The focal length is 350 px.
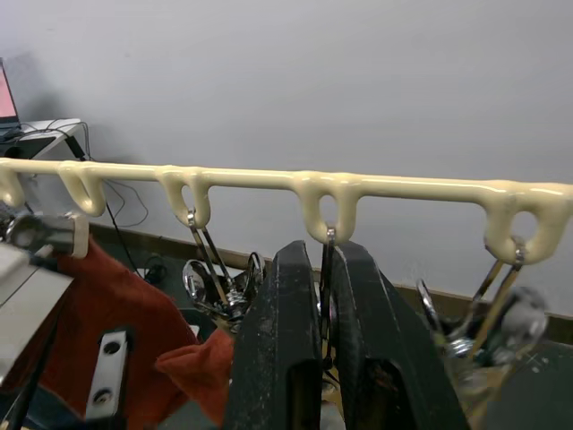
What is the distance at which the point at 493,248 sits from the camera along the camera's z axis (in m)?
0.096

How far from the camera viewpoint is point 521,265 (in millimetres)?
96

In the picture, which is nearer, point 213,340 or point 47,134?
point 213,340

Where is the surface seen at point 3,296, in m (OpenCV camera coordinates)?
(-0.100, 0.030, 0.121)

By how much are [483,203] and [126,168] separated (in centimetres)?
11.5

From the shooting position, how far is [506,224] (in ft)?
0.296

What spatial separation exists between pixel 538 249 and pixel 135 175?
0.127 meters

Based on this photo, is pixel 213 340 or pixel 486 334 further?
pixel 213 340

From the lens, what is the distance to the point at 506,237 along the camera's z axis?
0.303 feet

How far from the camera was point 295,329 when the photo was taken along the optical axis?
0.207 ft

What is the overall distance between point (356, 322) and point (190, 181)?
0.070 meters

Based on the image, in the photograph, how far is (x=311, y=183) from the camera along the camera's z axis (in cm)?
9.9

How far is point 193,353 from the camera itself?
15.9cm

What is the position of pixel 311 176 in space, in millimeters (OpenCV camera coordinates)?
(7, -10, 100)

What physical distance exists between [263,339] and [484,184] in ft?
0.229

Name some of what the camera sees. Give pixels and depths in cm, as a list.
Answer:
- yellow rail [295, 179]: 10.1 cm

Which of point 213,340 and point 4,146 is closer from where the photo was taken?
point 213,340

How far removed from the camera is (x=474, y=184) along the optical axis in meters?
0.091
